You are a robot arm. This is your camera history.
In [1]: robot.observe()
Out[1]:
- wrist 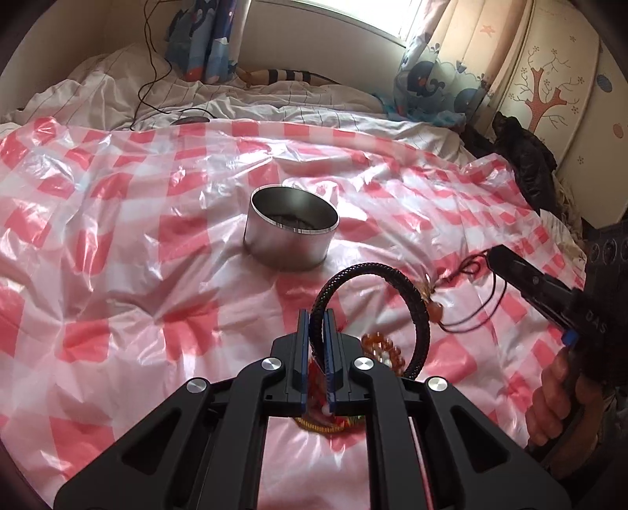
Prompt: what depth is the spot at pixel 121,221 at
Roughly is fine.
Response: 202 mm.

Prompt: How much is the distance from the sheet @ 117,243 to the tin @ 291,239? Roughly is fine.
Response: 180 mm.

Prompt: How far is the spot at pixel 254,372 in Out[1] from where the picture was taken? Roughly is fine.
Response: 73 mm.

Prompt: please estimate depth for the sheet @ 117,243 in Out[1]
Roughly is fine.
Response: 184 mm.

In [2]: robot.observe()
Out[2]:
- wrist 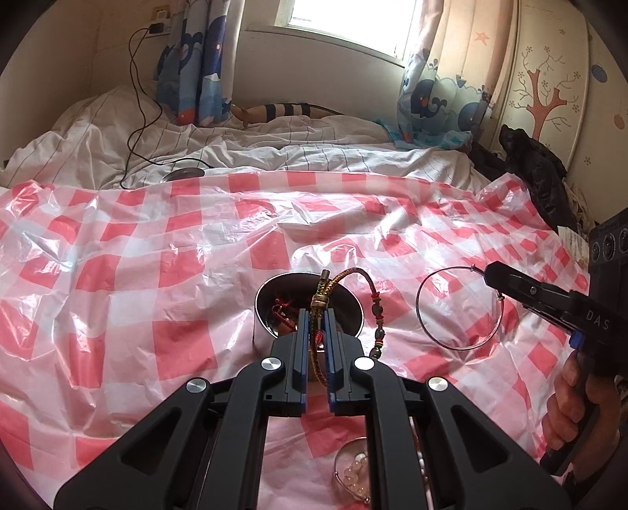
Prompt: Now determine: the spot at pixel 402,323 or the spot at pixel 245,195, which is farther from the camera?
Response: The spot at pixel 245,195.

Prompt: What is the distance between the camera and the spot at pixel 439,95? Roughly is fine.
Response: 923 mm.

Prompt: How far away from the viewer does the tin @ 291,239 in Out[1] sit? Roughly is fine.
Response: 224 mm.

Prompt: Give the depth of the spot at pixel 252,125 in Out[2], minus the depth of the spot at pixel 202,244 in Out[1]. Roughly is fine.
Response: 481 mm.

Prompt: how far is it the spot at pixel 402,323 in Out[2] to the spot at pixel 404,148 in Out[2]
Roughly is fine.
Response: 795 mm.

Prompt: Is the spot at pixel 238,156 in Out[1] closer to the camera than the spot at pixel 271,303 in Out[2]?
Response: Nope.

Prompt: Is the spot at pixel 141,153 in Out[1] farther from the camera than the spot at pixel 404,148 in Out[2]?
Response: Nope.

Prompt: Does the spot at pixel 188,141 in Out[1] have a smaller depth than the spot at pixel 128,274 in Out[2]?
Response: Nope.

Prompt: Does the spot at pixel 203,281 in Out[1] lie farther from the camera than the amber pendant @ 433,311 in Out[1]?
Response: Nope.

